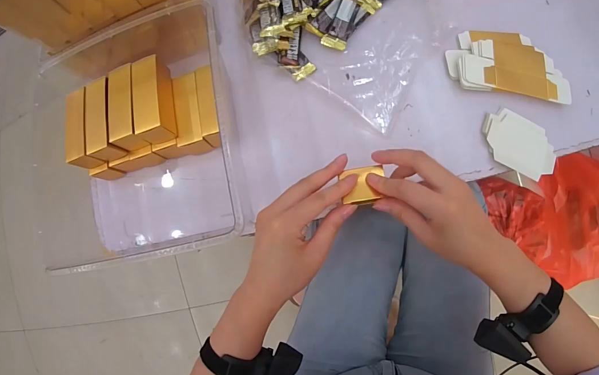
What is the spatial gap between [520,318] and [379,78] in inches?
13.62

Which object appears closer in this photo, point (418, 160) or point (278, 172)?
point (418, 160)

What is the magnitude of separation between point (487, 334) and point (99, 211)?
1.715 ft

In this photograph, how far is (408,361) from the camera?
48.4cm

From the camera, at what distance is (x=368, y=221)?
0.461m

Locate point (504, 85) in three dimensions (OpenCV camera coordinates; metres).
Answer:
(0.283, -0.145, 0.416)

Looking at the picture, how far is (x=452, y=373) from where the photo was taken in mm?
432

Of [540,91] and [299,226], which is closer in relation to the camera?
[299,226]

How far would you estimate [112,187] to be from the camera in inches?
18.07

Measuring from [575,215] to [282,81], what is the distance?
0.905 metres

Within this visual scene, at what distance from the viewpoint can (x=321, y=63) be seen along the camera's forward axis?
1.485 feet

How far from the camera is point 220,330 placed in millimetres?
320

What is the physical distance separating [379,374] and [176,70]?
0.483 metres

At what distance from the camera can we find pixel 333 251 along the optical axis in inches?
18.93

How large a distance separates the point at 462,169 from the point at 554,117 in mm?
189

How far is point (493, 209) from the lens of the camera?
77.9cm

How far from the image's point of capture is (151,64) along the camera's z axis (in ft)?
1.221

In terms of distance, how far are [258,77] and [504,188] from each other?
686 mm

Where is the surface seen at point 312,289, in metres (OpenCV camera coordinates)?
(0.016, 0.151, 0.503)

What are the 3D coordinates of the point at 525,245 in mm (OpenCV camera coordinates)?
(569, 153, 752)

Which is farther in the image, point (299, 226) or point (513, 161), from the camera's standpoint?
point (513, 161)
